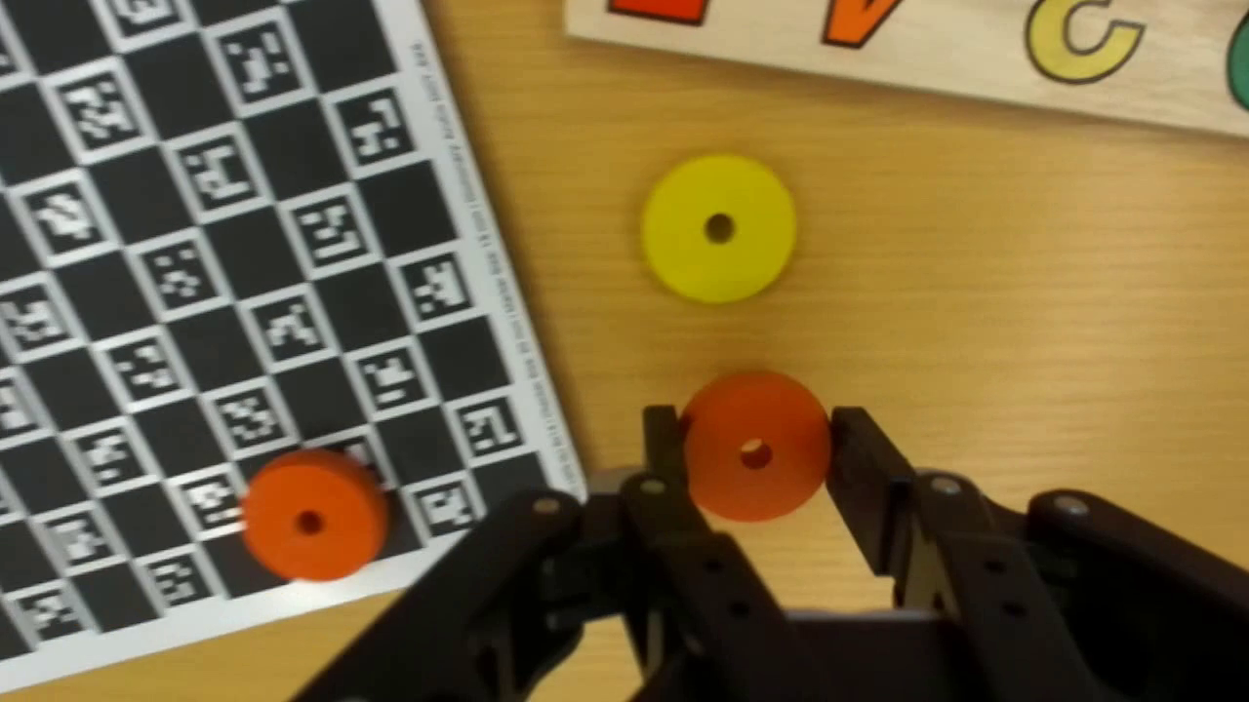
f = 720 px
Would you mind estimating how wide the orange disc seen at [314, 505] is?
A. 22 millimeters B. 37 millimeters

B

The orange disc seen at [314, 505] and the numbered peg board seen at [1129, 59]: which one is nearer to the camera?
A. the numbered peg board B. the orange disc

A

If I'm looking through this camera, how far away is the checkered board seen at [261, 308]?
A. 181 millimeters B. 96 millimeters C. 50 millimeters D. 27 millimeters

A

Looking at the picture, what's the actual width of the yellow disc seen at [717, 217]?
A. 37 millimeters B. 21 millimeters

A

